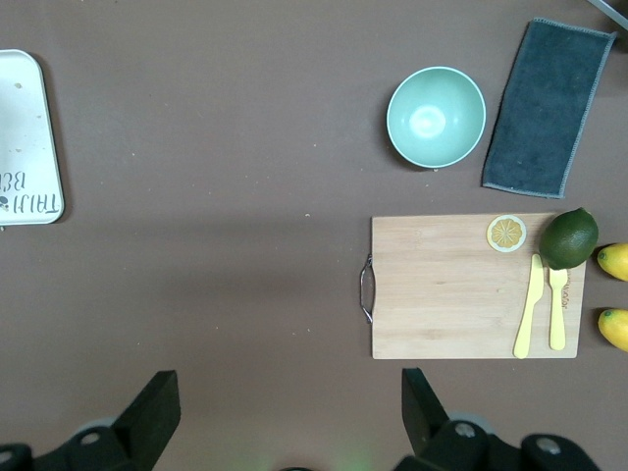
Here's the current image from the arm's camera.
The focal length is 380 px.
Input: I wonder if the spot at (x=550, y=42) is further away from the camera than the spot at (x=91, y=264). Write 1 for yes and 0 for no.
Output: 0
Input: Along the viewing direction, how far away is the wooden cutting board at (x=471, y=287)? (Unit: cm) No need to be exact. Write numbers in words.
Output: sixty centimetres
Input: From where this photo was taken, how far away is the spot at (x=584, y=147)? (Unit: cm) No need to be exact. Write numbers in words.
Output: fifty-six centimetres
